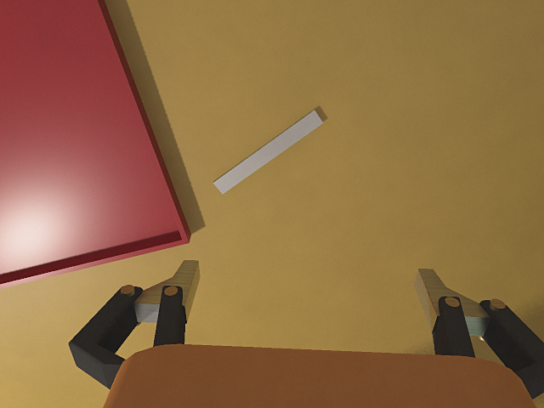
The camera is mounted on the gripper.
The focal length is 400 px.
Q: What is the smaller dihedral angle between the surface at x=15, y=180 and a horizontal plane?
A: 0°
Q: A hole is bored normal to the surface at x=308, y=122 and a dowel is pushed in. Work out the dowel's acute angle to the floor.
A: 89°
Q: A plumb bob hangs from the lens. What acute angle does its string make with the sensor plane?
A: 66°
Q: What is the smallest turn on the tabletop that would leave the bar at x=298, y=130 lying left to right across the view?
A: 36°
